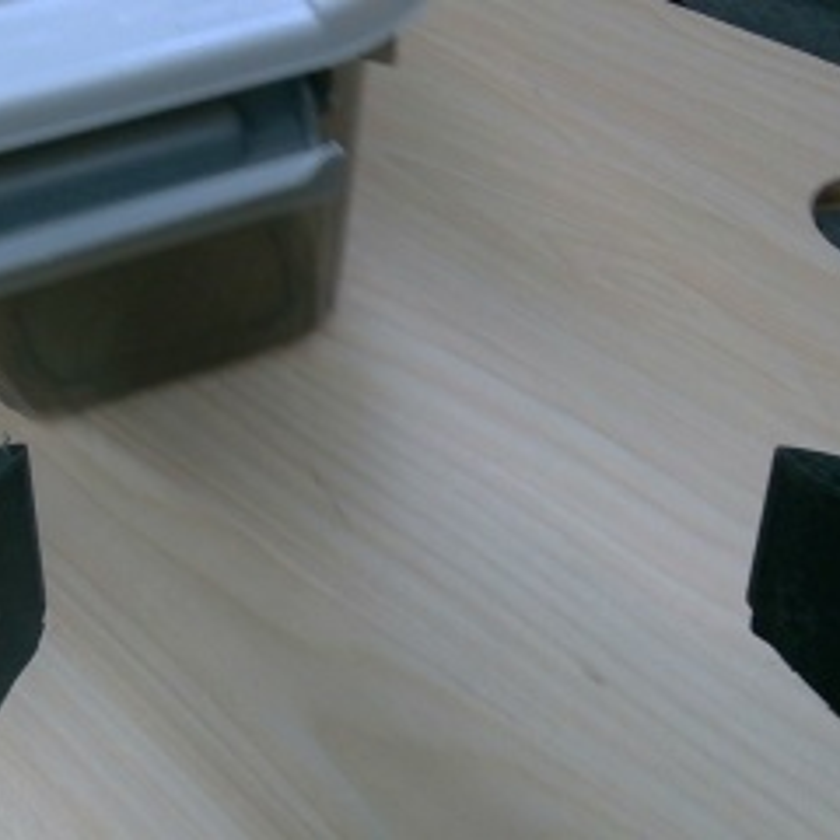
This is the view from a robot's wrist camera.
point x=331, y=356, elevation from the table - 0.0 cm
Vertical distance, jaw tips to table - 11.4 cm
